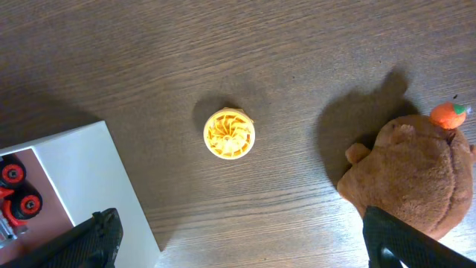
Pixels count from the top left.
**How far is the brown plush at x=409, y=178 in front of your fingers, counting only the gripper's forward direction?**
0.087 meters.

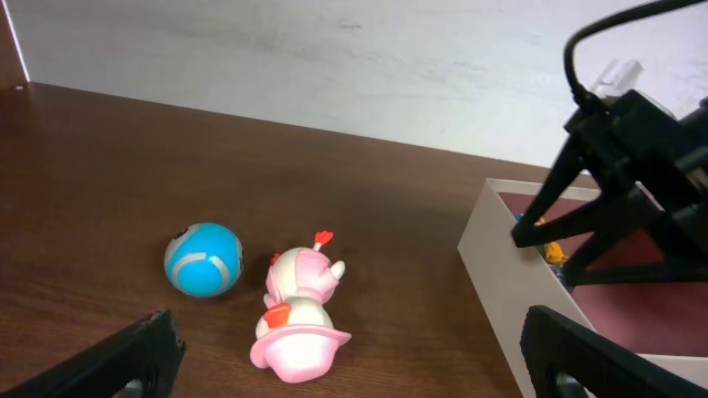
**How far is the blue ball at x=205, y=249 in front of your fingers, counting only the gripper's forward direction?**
0.151 meters.

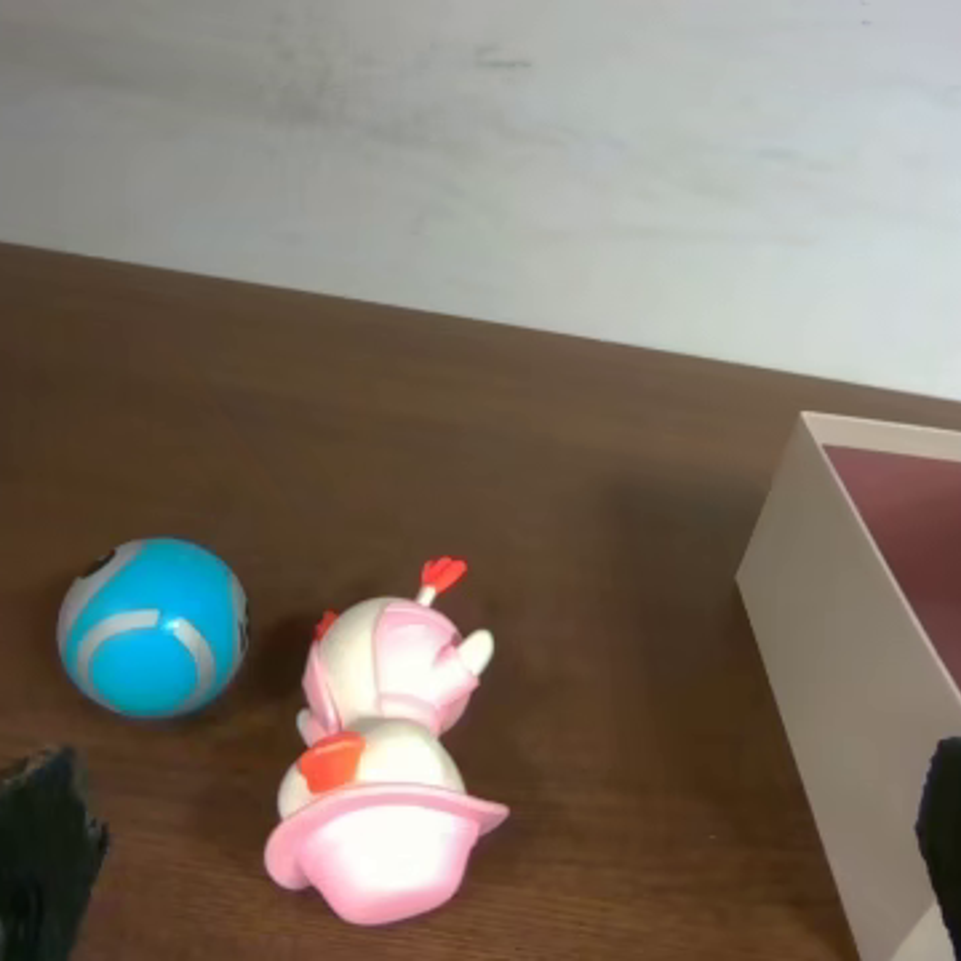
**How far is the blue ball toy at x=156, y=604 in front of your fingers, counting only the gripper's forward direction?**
0.151 meters.

